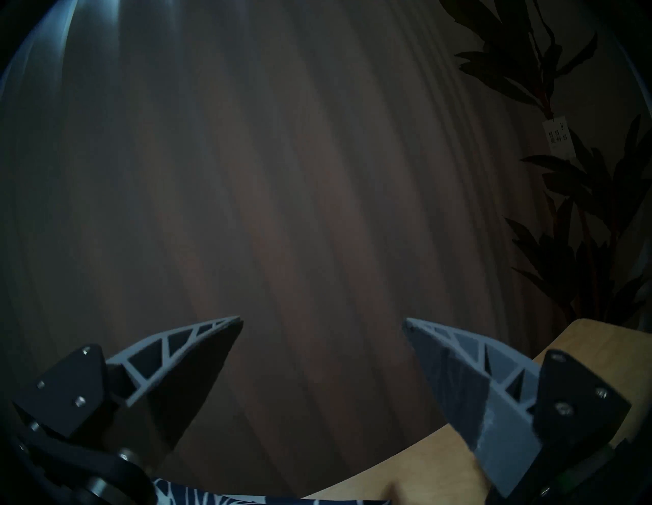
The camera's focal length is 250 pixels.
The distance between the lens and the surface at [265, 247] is 27.7 in.
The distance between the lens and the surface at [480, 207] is 32.8 in.
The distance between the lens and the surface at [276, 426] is 29.1 in.
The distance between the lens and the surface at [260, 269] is 27.8 in.
